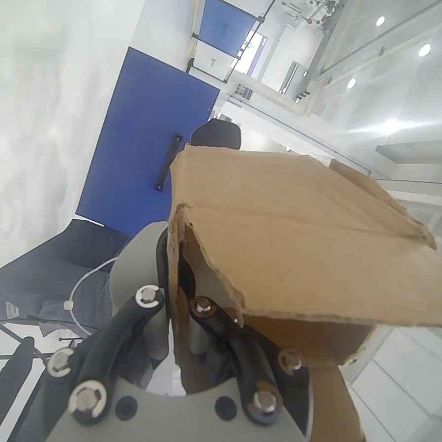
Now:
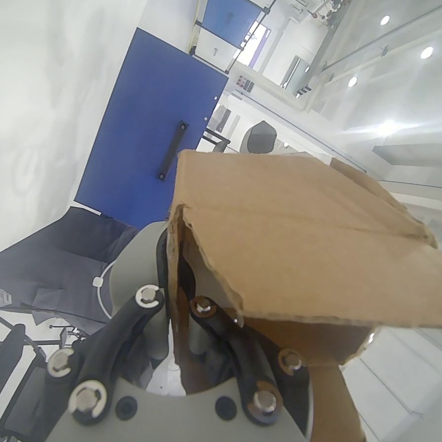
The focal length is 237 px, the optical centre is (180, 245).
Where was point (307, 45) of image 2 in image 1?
[303, 51]
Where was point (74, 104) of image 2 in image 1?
[70, 123]
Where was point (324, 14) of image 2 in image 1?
[319, 19]
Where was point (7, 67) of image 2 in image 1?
[2, 94]
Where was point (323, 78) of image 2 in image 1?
[321, 82]
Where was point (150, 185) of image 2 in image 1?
[149, 195]
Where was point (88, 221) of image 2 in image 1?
[91, 233]
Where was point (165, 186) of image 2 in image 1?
[163, 195]
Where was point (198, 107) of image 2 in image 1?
[191, 119]
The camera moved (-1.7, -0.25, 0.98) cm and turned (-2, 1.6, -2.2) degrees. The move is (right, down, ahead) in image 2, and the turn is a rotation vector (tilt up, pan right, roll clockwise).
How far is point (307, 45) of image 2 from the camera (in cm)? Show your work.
In image 1: (303, 51)
Lens distortion: too large to triangulate
Estimated depth ≈ 520.2 cm
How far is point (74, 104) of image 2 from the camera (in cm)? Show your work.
In image 1: (70, 123)
Lens distortion: small
Corrected for the turn = (70, 123) rotated by (2, -1.6, 2.2) degrees = (65, 106)
Parallax in x = 65 - 74 = -9 px, too small to triangulate
Estimated depth ≈ 30.3 cm
